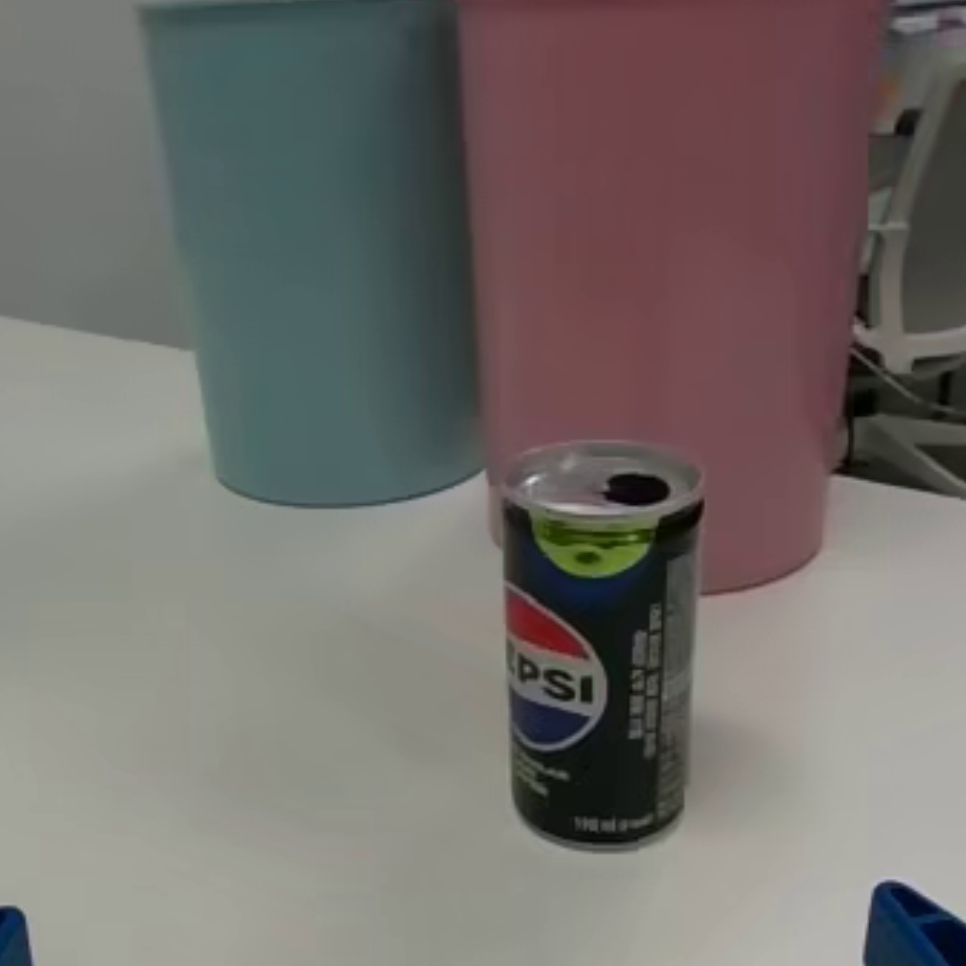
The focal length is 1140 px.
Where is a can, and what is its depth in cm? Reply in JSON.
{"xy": [599, 573], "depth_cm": 27.7}
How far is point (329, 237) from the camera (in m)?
0.484
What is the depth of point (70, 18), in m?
1.598
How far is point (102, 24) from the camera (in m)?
1.641
